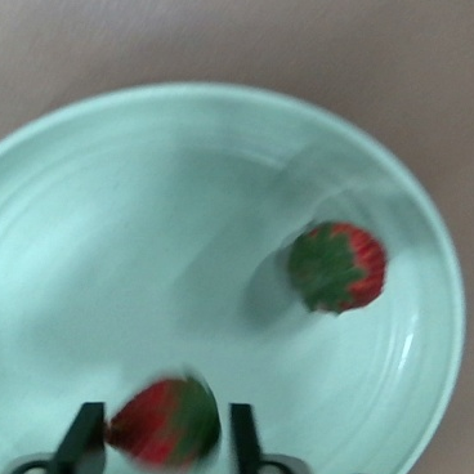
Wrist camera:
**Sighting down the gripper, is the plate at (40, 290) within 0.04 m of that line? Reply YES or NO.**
NO.

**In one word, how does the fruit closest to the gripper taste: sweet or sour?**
Unknown

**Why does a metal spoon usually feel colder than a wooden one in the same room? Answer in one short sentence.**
Metal conducts heat away from your hand faster than wood does.

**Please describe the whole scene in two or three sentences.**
A pale green dish sits on a brownish surface, with two red strawberries with green leafy tops in view. One strawberry is at the bottom between the dark fingers of a gripper and looks blurred, while the other is toward the right side of the dish.

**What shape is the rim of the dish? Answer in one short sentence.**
The rim of the dish is round.

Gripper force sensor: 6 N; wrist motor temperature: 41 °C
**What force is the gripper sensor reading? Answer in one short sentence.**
The gripper force sensor reads 6 N.

